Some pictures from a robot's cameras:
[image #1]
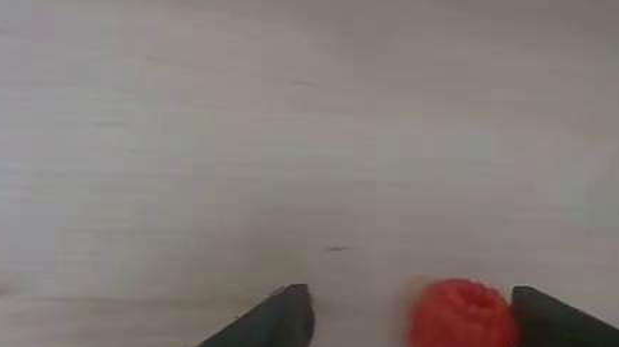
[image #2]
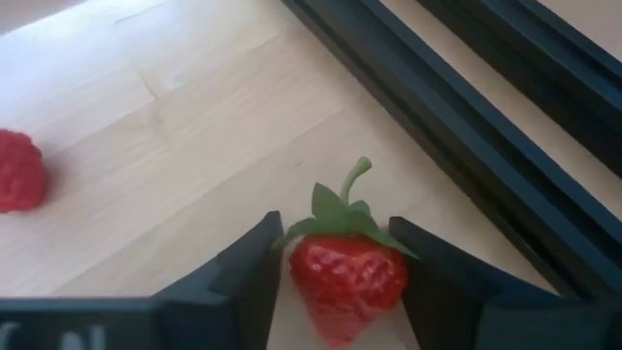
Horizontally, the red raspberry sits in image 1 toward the right.
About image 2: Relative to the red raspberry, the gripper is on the right.
